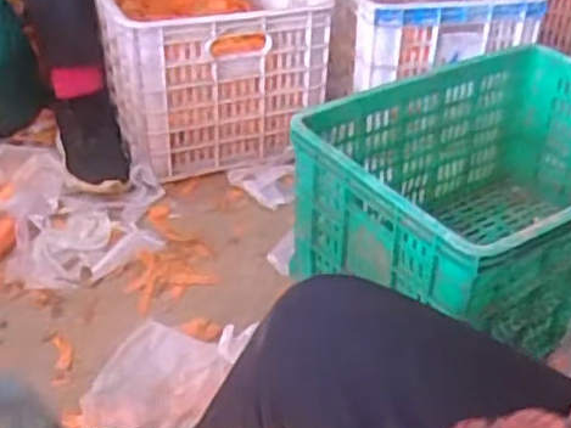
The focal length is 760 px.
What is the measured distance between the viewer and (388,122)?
3.486 ft

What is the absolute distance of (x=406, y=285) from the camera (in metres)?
0.887

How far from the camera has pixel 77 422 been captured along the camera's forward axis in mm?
901

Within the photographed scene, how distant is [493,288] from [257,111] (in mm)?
609

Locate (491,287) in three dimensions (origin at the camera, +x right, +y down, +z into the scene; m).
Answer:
(0.222, 0.079, 0.793)

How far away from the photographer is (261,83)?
126.5 centimetres

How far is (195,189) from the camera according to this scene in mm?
1288

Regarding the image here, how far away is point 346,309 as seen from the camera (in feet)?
1.566

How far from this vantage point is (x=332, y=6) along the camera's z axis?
48.57 inches

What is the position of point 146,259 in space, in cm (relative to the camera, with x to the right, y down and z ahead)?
(-19.1, 6.5, 114.0)

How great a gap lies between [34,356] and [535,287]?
619 mm

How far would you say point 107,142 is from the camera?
1.304 m

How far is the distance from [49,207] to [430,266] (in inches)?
26.09

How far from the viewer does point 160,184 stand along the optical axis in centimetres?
127.8

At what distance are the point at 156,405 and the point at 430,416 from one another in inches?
20.78

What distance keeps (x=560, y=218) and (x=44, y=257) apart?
2.349 feet

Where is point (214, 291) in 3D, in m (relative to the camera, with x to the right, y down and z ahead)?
(-0.092, 0.107, 1.090)

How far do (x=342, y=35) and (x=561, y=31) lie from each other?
1.544ft
